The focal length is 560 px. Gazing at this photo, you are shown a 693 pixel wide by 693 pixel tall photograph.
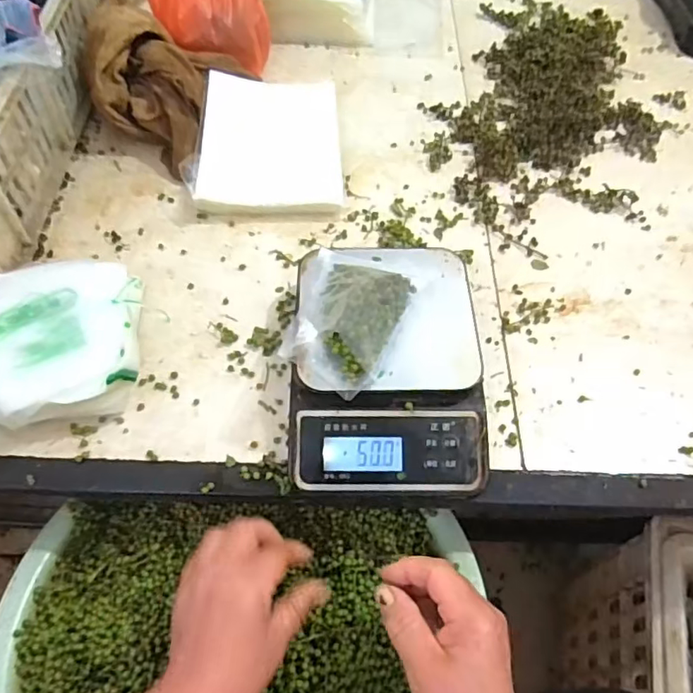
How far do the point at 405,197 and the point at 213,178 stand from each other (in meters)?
0.205

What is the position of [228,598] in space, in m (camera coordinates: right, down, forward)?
(-0.077, 0.163, 0.361)

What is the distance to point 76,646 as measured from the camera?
0.427m

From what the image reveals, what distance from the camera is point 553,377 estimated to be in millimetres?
490

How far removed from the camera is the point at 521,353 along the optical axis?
0.504 m

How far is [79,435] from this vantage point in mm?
451

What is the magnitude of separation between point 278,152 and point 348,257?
0.636ft

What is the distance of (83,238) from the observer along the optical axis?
0.570 m

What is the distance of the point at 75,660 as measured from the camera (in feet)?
1.396

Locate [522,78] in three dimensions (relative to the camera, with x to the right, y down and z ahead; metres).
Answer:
(0.227, -0.345, 0.719)

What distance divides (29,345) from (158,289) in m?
0.128

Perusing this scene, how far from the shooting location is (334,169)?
0.608 meters

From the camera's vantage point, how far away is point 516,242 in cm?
57.8

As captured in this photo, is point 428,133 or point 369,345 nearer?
point 369,345

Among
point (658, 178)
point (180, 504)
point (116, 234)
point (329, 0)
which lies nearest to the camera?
point (180, 504)

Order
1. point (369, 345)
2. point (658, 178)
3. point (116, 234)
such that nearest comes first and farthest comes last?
point (369, 345)
point (116, 234)
point (658, 178)

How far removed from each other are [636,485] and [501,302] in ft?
0.641

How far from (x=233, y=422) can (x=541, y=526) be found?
0.605 metres

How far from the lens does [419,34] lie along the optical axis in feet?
2.603

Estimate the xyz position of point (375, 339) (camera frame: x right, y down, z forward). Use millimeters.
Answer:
(22, -5, 420)

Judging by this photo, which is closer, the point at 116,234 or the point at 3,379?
the point at 3,379

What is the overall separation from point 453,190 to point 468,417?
0.293m

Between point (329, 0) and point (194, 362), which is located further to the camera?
point (329, 0)
